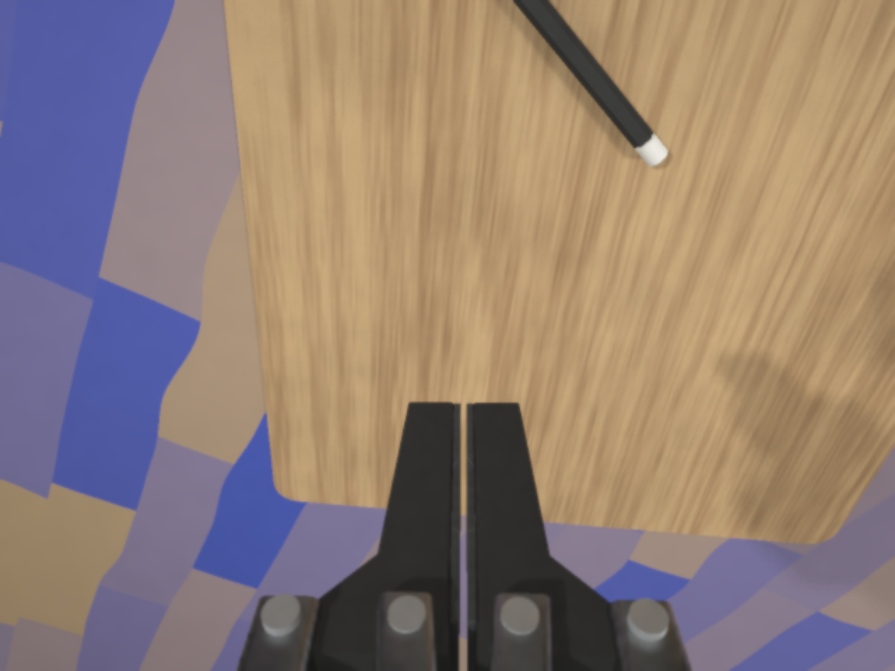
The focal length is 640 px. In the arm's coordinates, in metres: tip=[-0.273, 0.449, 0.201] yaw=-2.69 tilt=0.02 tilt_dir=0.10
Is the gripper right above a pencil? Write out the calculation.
Pencil: at (593, 78)
Spot straight below the gripper: (471, 102)
Offset right in the picture ≈ 0.054 m
Offset up in the picture ≈ 0.013 m
Picture right, in the arm's axes = (cos(yaw), sin(yaw)) = (cos(-2.69), sin(-2.69)) = (-0.900, -0.436)
Picture up, in the arm's axes = (-sin(yaw), cos(yaw)) = (0.436, -0.900)
Move = offset right × picture right + offset up × picture up = 0.054 × (-0.900, -0.436) + 0.013 × (0.436, -0.900) = (-0.043, -0.035) m
Goal = tip + move = (-0.273, 0.449) + (-0.043, -0.035) = (-0.316, 0.414) m
Distance to move = √((-0.043)² + (-0.035)²) = 0.055 m
Lined up (within 0.02 m)? 0.055 ≥ 0.02, so no
